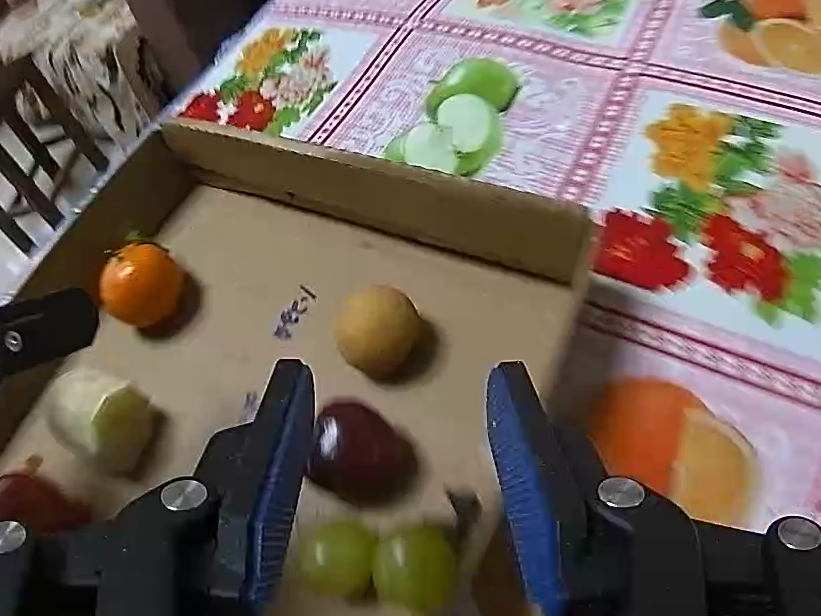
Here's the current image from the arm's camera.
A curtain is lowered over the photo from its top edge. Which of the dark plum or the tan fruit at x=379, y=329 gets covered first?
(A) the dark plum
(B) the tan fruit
B
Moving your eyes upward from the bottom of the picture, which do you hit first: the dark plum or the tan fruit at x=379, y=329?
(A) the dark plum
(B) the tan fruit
A
